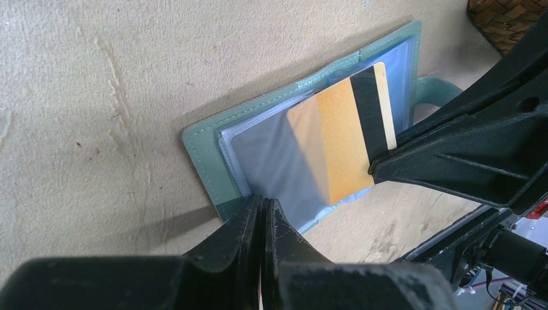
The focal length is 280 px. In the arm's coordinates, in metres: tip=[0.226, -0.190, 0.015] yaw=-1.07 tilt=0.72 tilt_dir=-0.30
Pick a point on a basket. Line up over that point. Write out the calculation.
Basket: at (503, 19)
Going straight down, the gripper lands at: (254, 193)
Error right in the image: about 0.189 m
Error up in the image: about 0.099 m
Image right, in the arm's axes = (cos(yaw), sin(yaw)) = (cos(-1.07), sin(-1.07)) = (0.480, -0.877)
Image up, in the arm's axes = (-sin(yaw), cos(yaw)) = (0.877, 0.480)
Move = error right * image right + error up * image up = 0.189 * (0.480, -0.877) + 0.099 * (0.877, 0.480) = (0.178, -0.118) m
Goal = tip + move = (0.226, -0.190) + (0.178, -0.118) = (0.404, -0.308) m
Length of the move = sqrt(0.178^2 + (-0.118)^2) = 0.214 m
Lined up to begin with (within 0.02 m)? 0.214 >= 0.02, so no
